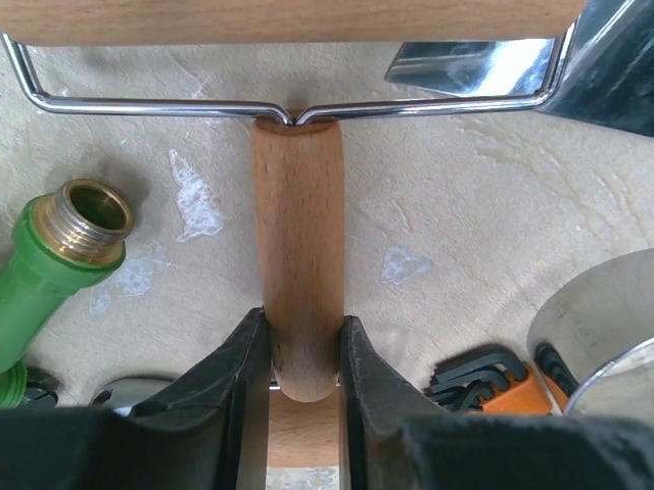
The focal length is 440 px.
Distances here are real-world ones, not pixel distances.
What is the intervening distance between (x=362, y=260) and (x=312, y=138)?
63mm

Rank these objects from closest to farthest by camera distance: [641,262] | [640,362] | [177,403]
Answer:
1. [177,403]
2. [641,262]
3. [640,362]

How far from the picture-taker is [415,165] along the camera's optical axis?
0.128 metres

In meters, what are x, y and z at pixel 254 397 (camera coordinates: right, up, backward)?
(-0.017, -0.035, -0.101)

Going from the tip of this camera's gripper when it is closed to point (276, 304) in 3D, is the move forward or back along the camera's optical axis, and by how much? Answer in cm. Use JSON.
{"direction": "back", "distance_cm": 2.8}

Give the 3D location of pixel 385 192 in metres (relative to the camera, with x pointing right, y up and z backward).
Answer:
(0.018, 0.016, -0.133)

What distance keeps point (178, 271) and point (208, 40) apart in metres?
0.085

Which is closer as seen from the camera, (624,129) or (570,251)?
(624,129)

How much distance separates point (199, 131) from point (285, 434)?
0.337 ft

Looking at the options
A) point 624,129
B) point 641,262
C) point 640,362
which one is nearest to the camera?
point 624,129

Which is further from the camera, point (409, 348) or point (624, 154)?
point (409, 348)

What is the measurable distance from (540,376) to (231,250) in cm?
14.1

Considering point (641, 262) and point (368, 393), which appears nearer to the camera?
point (368, 393)

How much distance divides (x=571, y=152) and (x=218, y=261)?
0.376 ft

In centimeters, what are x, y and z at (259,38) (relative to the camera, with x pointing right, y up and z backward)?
(-1.3, 3.9, -8.2)

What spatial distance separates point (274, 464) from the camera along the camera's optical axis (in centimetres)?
15.3

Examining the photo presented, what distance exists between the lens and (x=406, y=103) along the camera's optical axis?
110 mm

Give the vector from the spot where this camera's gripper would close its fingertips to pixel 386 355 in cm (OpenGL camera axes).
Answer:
(3.1, -2.0, -3.1)

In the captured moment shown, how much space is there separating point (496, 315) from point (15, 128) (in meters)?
0.167

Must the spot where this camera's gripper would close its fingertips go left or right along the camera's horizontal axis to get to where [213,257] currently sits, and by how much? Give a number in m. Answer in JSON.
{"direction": "left", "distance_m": 0.031}

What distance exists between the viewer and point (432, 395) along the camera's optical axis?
0.617 feet

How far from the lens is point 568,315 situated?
15.6 cm

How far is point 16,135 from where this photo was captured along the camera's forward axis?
4.58 inches

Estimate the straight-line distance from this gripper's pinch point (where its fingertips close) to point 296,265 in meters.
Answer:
0.042

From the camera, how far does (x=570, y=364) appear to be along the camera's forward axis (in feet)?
0.492

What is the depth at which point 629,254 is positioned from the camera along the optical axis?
15.4 centimetres

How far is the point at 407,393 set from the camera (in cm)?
8.0
